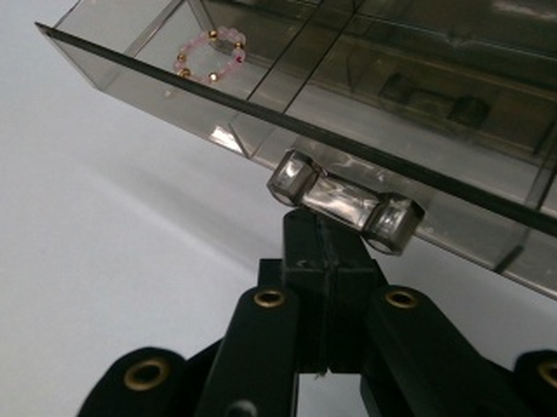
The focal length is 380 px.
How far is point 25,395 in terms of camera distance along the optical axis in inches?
5.67

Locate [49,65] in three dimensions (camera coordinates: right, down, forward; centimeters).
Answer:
(-13.9, -8.7, 22.6)

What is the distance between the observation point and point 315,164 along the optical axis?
0.278ft

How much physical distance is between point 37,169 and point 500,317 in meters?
0.213

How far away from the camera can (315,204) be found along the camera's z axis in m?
0.086

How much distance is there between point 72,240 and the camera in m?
0.168

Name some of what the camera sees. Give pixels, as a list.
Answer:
- smoky see-through drawer [463,216]

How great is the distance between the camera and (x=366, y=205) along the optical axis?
8.0 centimetres

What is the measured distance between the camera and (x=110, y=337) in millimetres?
144

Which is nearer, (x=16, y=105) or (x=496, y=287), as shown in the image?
(x=496, y=287)

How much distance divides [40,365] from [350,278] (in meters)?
0.140

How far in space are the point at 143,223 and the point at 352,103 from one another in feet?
0.332

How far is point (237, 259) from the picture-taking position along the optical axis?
143 millimetres

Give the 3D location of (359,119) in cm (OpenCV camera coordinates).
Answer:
(3.2, -3.5, 15.0)

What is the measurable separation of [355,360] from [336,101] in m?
0.112

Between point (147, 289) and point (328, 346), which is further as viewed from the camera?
point (147, 289)

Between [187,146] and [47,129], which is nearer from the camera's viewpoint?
[187,146]

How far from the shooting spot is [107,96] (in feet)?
0.657
